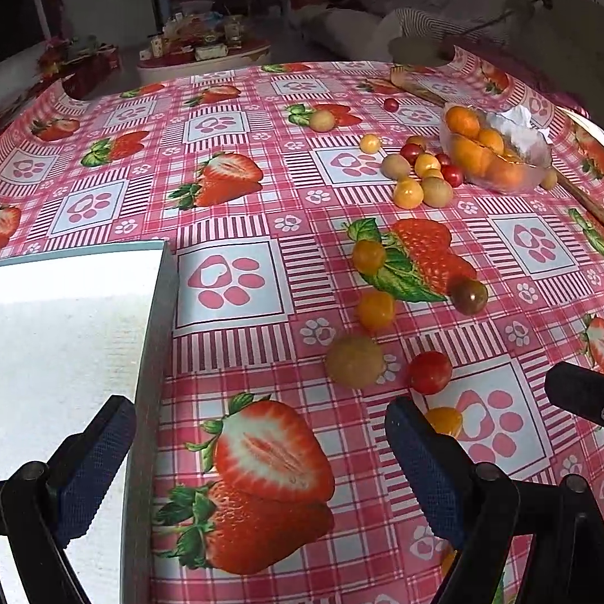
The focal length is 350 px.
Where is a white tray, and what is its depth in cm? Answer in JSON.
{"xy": [23, 347], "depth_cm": 19.4}
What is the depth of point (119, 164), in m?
0.334
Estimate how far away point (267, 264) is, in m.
0.225
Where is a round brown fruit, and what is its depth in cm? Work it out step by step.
Location: (354, 359)
Endpoints: (335, 382), (372, 340)
Size in pixels = √((372 − 335)² + (382 − 340)²) = 56 px
Physical size ≈ 2.7 cm
Depth = focal length × physical size ÷ size in pixels = 350 × 2.7 ÷ 56 = 16.9 cm
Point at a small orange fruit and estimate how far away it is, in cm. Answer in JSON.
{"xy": [407, 192], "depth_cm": 23.5}
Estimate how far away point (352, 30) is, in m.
1.515
